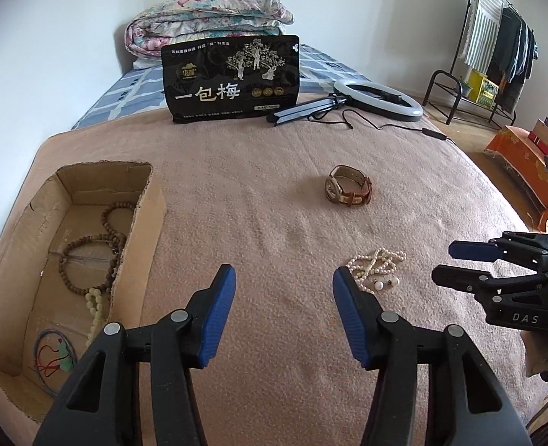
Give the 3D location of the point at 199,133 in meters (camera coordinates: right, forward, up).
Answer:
(-0.124, 0.358, 0.147)

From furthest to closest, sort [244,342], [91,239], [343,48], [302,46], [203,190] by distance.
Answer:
[343,48] → [302,46] → [203,190] → [91,239] → [244,342]

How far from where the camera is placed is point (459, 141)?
1.190 metres

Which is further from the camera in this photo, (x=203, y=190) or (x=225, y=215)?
(x=203, y=190)

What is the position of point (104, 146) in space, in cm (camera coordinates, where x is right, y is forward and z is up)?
(-31.0, 33.0, 13.3)

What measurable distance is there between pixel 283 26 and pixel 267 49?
0.765 metres

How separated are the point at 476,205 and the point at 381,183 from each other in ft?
0.644

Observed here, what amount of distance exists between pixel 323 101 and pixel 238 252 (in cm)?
35.8

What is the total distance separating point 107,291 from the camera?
17.2 centimetres

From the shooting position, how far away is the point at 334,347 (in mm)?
169

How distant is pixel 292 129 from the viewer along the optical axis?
0.380 metres

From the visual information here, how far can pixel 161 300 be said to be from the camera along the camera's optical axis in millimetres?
185

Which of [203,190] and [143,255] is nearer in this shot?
[143,255]

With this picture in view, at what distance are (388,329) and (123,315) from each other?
16.5 centimetres

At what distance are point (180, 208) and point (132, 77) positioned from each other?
83.9 cm

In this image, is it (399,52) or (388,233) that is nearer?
(388,233)

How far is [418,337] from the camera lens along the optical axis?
6.6 centimetres

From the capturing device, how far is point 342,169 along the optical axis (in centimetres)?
29.6

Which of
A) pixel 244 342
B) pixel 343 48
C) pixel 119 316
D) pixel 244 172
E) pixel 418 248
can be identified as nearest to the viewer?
pixel 119 316

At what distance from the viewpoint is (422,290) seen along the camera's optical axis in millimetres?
200

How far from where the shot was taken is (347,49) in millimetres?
1307

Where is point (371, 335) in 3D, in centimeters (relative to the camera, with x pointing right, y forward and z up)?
(3.3, 7.0, -3.9)

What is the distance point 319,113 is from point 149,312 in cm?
42.9
